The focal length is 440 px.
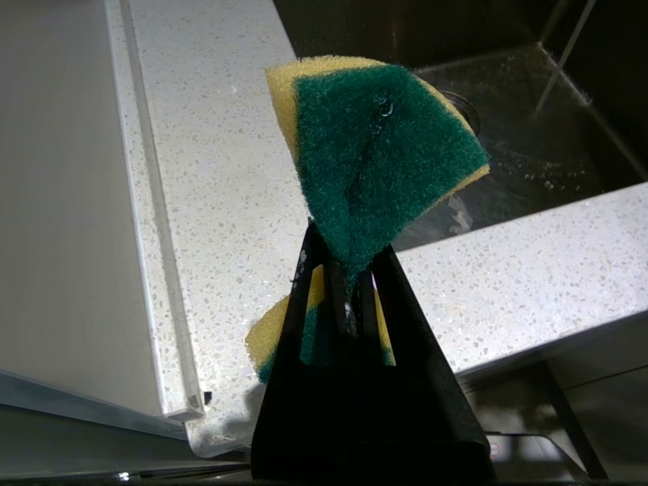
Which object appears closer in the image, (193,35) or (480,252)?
(480,252)

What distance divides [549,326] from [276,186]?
23.3 centimetres

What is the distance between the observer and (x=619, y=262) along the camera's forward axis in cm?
34.2

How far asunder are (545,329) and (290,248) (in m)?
0.194

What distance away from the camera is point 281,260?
33.8 centimetres

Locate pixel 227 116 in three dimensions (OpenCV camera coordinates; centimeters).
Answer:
(-9.0, -11.7, 40.4)

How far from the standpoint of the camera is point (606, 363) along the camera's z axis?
840mm

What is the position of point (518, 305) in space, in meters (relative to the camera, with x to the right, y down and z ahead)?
(0.140, 0.045, 0.322)

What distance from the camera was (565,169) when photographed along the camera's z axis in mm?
628

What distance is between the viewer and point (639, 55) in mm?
583

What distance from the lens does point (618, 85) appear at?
2.052ft

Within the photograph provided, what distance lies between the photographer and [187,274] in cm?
33.0

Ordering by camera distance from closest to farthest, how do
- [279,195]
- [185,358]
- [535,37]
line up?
1. [185,358]
2. [279,195]
3. [535,37]

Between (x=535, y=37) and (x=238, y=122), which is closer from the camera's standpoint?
(x=238, y=122)

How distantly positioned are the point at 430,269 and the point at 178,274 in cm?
18.9

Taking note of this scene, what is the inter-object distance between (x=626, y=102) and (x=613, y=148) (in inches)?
2.47

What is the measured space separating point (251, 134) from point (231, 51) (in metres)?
0.112

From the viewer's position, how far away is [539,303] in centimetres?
32.4

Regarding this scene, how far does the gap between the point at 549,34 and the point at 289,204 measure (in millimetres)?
608

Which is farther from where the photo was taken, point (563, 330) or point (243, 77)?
point (243, 77)

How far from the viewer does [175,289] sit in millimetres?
311

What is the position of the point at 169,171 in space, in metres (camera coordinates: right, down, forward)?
(-0.133, -0.062, 0.374)

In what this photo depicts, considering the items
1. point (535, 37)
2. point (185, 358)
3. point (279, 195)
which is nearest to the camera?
point (185, 358)
